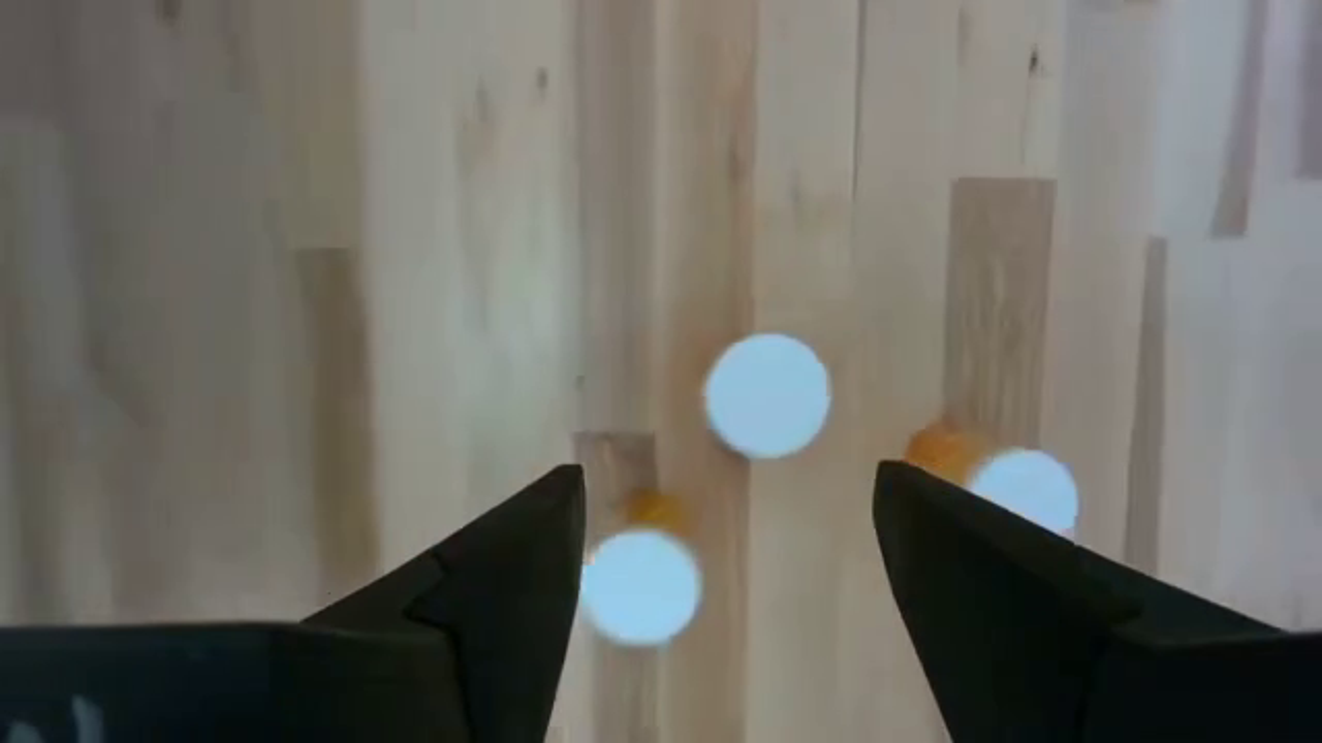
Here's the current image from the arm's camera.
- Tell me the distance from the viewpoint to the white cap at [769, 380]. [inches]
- Approximately 9.3 in.
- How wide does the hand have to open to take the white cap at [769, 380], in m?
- 0.044 m or so.
